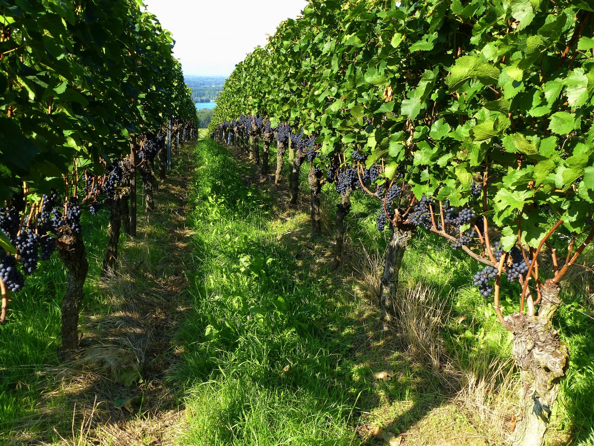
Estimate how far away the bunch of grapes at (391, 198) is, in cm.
383.8
